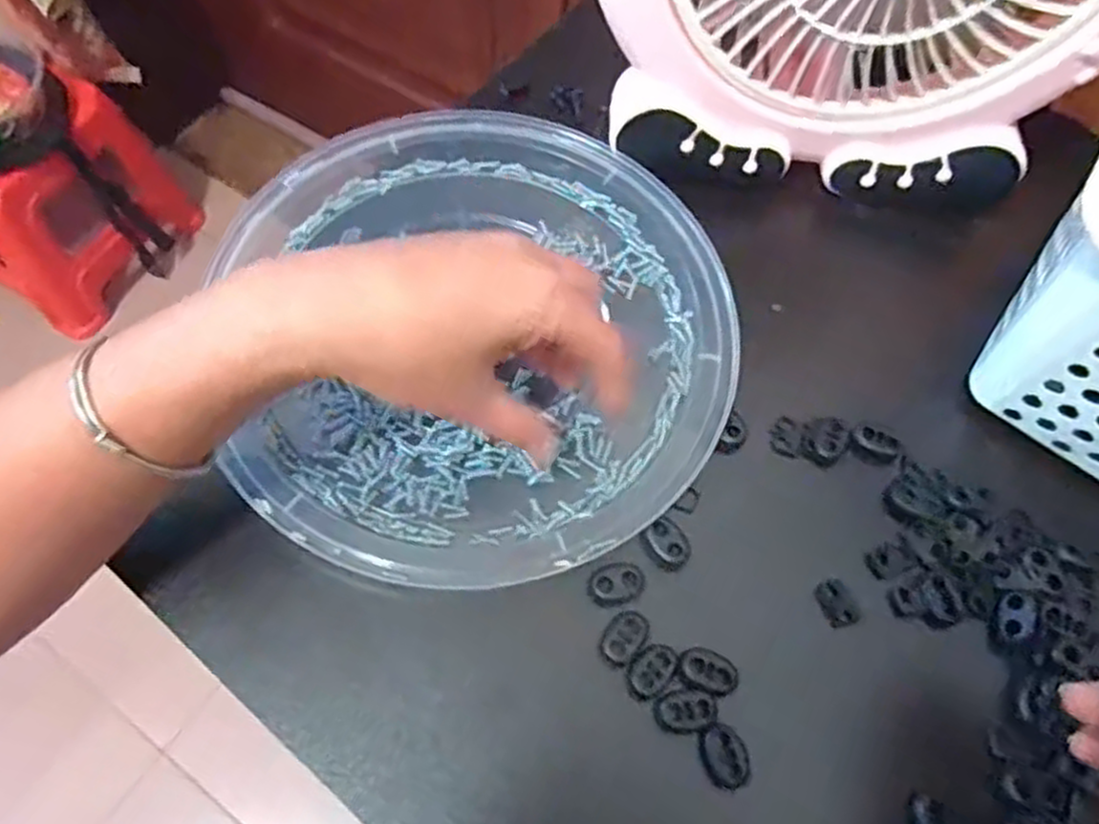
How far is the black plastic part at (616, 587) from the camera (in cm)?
30.9
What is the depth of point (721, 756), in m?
0.28
